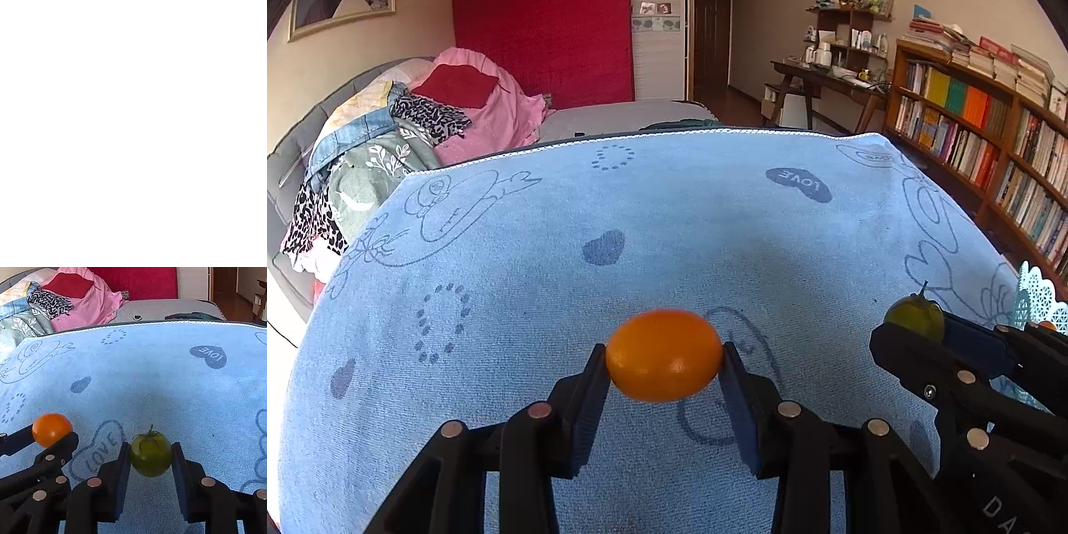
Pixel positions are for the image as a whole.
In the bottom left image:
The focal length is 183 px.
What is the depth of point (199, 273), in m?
2.519
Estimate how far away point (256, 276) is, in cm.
263.0
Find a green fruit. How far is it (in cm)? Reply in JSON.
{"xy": [150, 454], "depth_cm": 10.6}
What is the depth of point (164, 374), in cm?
26.9
